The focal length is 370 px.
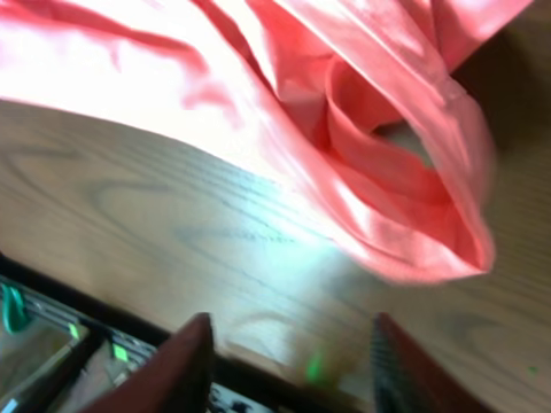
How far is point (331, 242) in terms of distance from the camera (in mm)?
282

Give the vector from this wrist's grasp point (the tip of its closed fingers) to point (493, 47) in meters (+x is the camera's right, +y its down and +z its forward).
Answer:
(0.105, -0.114, 0.086)

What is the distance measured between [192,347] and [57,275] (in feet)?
1.466

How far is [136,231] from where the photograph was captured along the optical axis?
35.4cm

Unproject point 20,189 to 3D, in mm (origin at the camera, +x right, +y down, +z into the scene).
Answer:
(-254, -17, 381)

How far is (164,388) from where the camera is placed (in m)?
0.061

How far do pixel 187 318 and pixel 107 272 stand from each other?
0.327 ft

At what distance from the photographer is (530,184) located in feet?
0.683

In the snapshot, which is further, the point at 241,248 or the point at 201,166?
the point at 241,248

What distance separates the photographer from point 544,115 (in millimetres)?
188

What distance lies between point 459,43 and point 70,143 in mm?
302

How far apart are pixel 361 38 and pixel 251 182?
0.143m

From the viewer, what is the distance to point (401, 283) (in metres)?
0.279

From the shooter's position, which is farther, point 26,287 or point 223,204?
point 26,287

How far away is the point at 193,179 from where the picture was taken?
0.296m

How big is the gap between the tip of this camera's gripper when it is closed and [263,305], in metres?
0.259

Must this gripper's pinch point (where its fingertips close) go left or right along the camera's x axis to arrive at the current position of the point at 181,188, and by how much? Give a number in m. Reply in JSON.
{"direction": "left", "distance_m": 0.080}

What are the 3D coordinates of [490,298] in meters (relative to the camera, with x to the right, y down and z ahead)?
(0.155, 0.066, 0.259)

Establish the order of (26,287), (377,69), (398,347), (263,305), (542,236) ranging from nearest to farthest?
(398,347), (377,69), (542,236), (263,305), (26,287)

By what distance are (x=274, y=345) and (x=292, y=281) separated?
0.317ft

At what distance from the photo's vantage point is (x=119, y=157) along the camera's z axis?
310 mm

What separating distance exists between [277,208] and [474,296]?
158mm

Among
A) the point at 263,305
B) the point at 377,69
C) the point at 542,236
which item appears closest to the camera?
the point at 377,69

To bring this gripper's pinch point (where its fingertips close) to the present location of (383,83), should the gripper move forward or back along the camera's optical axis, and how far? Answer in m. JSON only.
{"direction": "forward", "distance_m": 0.062}

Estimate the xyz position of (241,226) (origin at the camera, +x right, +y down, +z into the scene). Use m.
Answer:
(-0.027, 0.016, 0.304)

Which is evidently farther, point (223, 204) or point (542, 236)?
point (223, 204)

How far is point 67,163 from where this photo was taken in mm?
336
